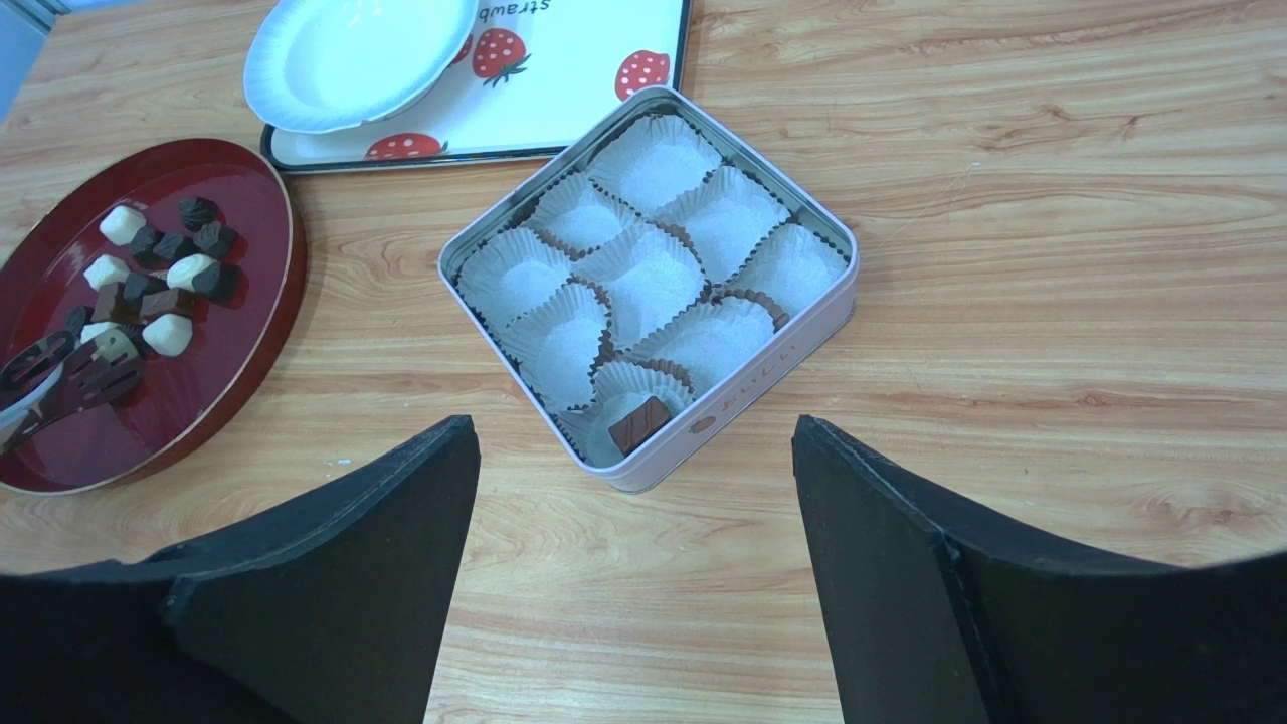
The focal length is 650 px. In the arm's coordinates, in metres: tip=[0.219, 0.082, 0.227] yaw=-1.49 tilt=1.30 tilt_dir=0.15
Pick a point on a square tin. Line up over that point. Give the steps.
Square tin: at (756, 389)
Where the gripper would land: (732, 551)
Gap right in the picture ≈ 0.021 m
Gap up in the picture ≈ 0.082 m
Picture right, in the arm's axes = (cos(yaw), sin(yaw)) = (cos(-1.49), sin(-1.49)) = (0.081, -0.997)
Picture up, in the arm's axes = (-sin(yaw), cos(yaw)) = (0.997, 0.081)
Move = gap right × picture right + gap up × picture up = 0.021 × (0.081, -0.997) + 0.082 × (0.997, 0.081) = (0.083, -0.014) m
Target = tip + move = (0.219, 0.082) + (0.083, -0.014) = (0.302, 0.068) m
Distance to move = √(0.083² + (-0.014)²) = 0.084 m
Lined up before moving (within 0.02 m)? 0.084 ≥ 0.02, so no
